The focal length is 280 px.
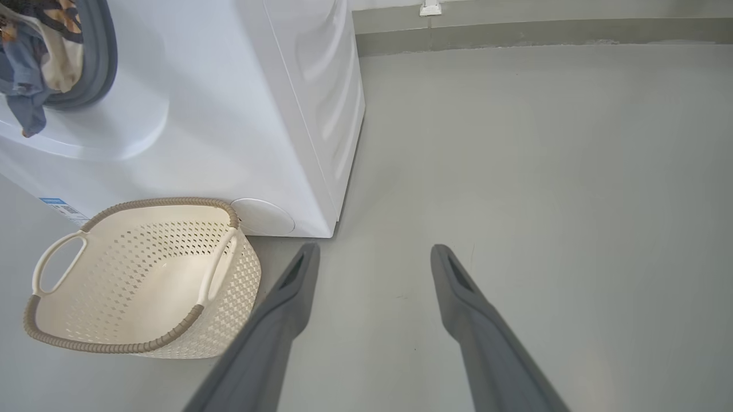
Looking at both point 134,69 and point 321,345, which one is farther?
point 321,345

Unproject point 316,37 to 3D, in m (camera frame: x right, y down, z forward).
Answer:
(-0.065, -0.225, 0.370)

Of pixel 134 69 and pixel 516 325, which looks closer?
pixel 134 69

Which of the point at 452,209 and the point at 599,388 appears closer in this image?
the point at 599,388

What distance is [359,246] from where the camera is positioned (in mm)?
470

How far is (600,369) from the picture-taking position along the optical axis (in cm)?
30.8

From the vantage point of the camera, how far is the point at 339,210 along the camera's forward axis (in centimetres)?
50.1

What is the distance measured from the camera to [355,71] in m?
0.579

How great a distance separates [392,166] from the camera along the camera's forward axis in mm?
575

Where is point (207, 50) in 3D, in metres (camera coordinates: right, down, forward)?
(-0.138, -0.137, 0.242)

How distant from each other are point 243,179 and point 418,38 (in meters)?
0.696

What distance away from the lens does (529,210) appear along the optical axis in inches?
17.95

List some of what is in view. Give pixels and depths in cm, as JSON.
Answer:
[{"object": "bare grey floor", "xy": [544, 172], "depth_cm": 50.1}, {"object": "large white washing machine", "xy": [229, 115], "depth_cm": 29.6}]

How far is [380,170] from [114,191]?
0.463 metres

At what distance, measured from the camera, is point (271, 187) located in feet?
1.268

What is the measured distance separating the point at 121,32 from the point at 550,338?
57.2cm

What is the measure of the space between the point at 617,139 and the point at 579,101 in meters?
0.134

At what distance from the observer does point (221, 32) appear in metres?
0.228
